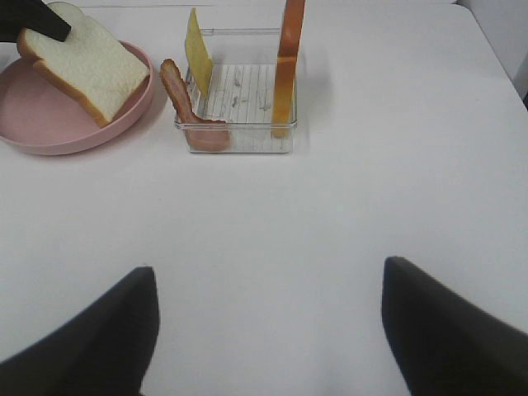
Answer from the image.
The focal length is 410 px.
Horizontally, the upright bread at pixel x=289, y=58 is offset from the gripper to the right.
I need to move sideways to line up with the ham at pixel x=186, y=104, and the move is 3 inches to the left.
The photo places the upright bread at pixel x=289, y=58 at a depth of 16 inches.
